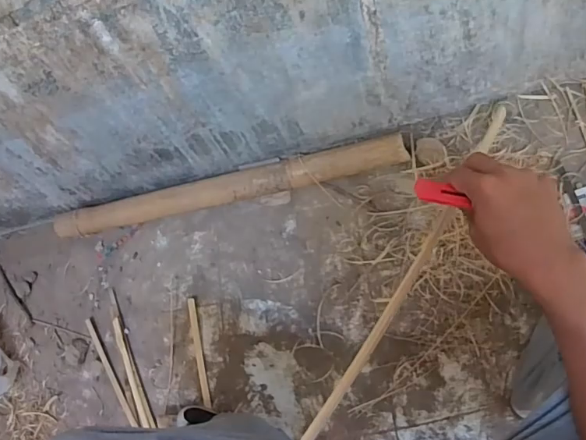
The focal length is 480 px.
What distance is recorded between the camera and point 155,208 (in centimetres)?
101.7

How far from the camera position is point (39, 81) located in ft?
2.464

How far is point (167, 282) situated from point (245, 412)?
0.325 m

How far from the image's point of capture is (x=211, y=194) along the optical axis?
3.213ft

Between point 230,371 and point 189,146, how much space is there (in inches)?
18.17

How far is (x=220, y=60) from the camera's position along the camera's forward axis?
0.774 meters

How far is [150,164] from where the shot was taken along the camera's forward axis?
39.82 inches

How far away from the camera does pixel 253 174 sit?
0.987 m

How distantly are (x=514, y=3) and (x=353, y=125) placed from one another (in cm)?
41.0

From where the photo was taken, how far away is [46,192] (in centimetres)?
104.5

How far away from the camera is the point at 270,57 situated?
78.7cm

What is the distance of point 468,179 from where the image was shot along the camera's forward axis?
389 millimetres

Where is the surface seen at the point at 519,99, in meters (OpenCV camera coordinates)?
(0.479, -0.245, 0.914)

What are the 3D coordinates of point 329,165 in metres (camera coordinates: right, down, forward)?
(0.072, -0.109, 0.957)

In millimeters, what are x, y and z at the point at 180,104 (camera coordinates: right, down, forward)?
(-210, -212, 862)
